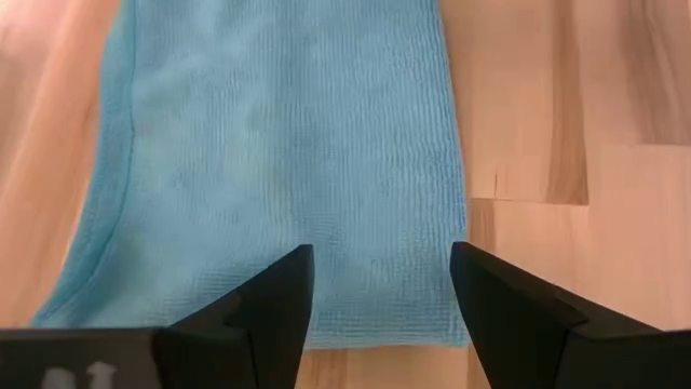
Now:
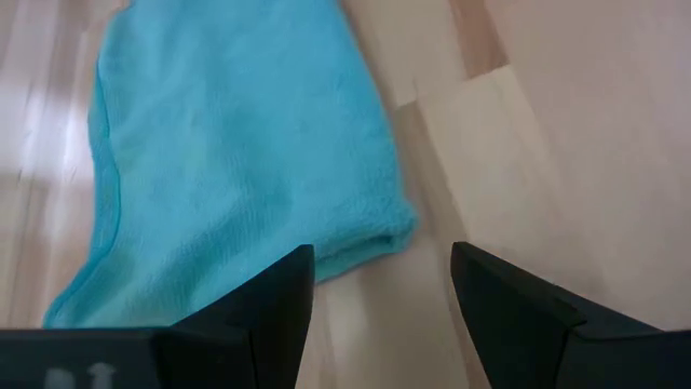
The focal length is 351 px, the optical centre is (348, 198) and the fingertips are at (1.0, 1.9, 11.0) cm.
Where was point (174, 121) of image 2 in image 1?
[223, 102]
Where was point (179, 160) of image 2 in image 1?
[222, 156]
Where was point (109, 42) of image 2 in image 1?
out of view
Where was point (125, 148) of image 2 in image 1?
[150, 106]
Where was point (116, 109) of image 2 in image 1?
[147, 50]
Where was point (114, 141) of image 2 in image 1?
[138, 91]
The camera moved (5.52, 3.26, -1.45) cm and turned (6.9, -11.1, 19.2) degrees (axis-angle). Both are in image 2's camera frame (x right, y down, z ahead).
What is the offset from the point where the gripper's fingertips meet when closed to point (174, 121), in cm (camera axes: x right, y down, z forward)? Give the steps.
In image 1: (223, 102)
Lens distortion: small
Without the rotation = (223, 102) rotated by (-6.9, 11.1, -19.2) degrees = (280, 181)
Shift in x = 280 − 174 = 106 px
Pixels from centre = 280 − 348 = -68 px
Depth = (focal length × move right − pixels from centre × move ahead) / shift = (351 × 5.52 − (-68) × (-1.45)) / 106 = (1937.52 − 98.6) / 106 = 1838.92 / 106 = 17.3 cm
Right of the camera = (x − centre x) × depth / focal length = (174 − 348) × 17.3 / 351 = -8.6 cm
Down from the camera = (y − centre y) × depth / focal length = (121 − 198) × 17.3 / 351 = -3.8 cm
From the fingertips = (right, down, depth) − fingertips = (-8.6, -3.8, 17.3) − (1.0, 1.9, 11.0) = (-9.6, -5.7, 6.3) cm
Would closing now pinch that exact spot? no
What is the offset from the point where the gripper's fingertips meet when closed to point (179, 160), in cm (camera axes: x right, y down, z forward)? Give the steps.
In image 1: (222, 156)
Lens distortion: small
Without the rotation = (222, 156) rotated by (-6.9, 11.1, -19.2) degrees = (294, 229)
Shift in x = 294 − 179 = 115 px
Pixels from centre = 294 − 348 = -54 px
Depth = (focal length × move right − pixels from centre × move ahead) / shift = (351 × 5.52 − (-54) × (-1.45)) / 115 = (1937.52 − 78.3) / 115 = 1859.22 / 115 = 16.2 cm
Right of the camera = (x − centre x) × depth / focal length = (179 − 348) × 16.2 / 351 = -7.8 cm
Down from the camera = (y − centre y) × depth / focal length = (160 − 198) × 16.2 / 351 = -1.8 cm
From the fingertips = (right, down, depth) − fingertips = (-7.8, -1.8, 16.2) − (1.0, 1.9, 11.0) = (-8.8, -3.7, 5.2) cm
Would closing now pinch that exact spot? no
